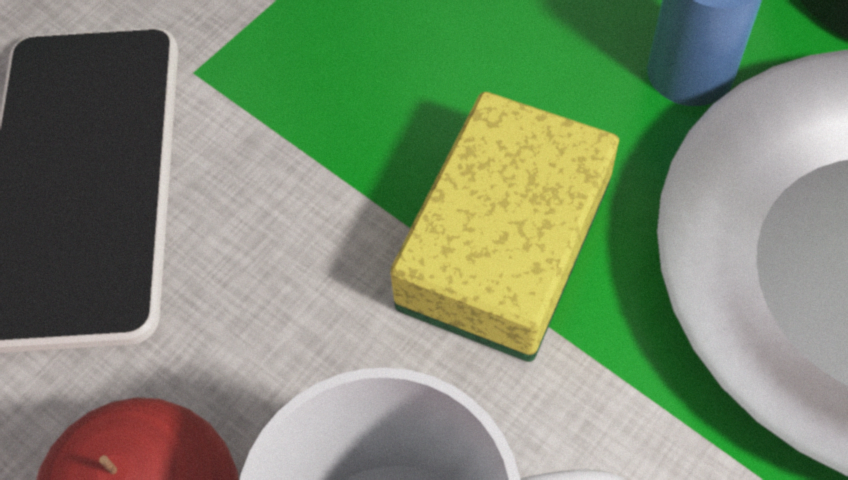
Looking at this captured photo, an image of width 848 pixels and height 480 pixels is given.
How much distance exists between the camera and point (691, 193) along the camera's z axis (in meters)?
0.43

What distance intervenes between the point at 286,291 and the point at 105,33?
0.15 m

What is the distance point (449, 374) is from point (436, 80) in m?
0.14

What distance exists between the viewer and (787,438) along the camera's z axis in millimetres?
374

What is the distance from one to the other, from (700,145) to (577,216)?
6.6cm

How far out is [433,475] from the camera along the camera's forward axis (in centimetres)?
39.1

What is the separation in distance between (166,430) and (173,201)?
0.13 meters

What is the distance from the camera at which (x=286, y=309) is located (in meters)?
0.43

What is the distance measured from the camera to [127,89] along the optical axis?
47.4 centimetres

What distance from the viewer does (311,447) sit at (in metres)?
0.35

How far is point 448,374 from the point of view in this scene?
414 millimetres

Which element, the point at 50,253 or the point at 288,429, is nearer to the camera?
the point at 288,429

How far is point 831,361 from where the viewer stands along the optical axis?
0.41 metres

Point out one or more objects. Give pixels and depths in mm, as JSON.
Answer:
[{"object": "phone", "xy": [84, 187], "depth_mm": 450}]

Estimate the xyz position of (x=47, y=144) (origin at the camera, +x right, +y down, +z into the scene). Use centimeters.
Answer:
(-15.6, -4.0, 46.1)

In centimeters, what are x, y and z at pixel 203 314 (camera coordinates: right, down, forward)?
(-8.5, 2.9, 43.0)

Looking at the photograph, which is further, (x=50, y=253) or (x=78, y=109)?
(x=78, y=109)

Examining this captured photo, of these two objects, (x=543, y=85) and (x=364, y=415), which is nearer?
(x=364, y=415)
